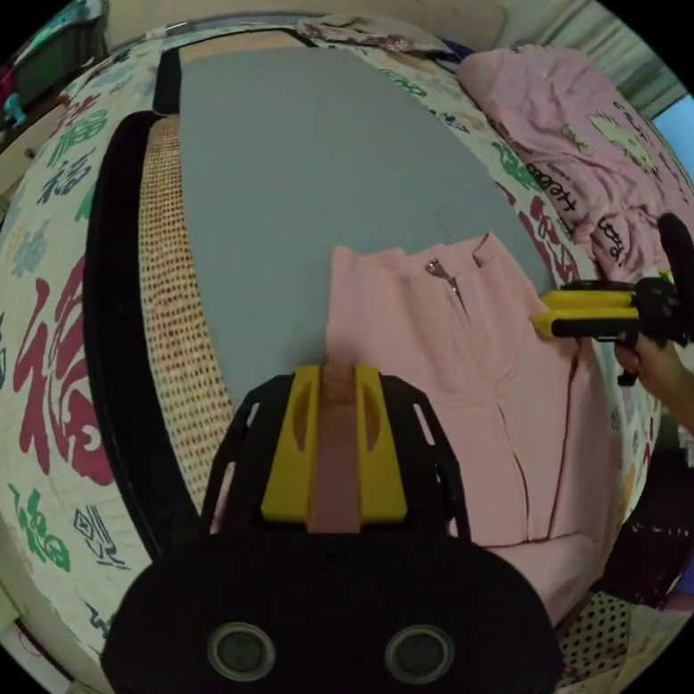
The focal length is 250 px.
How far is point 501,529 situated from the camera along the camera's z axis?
0.768ft

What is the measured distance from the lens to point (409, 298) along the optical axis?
24.3 centimetres

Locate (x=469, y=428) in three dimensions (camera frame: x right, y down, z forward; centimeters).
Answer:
(13.4, 8.7, 24.5)

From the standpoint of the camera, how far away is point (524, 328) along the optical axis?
0.969ft

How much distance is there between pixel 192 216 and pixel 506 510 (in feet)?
1.723

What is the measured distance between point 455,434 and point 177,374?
0.915ft

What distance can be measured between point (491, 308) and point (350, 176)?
249mm

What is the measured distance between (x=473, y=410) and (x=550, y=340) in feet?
0.677

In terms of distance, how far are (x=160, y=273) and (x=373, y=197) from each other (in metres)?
0.269

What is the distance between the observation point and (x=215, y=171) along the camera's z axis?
0.831ft

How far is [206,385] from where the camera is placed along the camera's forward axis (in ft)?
0.660

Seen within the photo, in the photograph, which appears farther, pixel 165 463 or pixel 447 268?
pixel 447 268

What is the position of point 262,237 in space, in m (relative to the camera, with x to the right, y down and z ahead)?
(-0.089, -0.118, 0.246)

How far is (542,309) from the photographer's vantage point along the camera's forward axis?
297 millimetres

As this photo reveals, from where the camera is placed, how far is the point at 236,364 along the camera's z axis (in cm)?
21.1

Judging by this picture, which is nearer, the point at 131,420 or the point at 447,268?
the point at 131,420

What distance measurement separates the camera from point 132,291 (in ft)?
0.641

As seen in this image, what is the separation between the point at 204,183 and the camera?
0.807 ft

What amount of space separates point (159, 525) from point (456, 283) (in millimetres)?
393

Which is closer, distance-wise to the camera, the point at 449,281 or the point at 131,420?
the point at 131,420

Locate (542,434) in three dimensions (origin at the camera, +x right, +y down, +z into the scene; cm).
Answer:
(28.4, 12.0, 28.2)
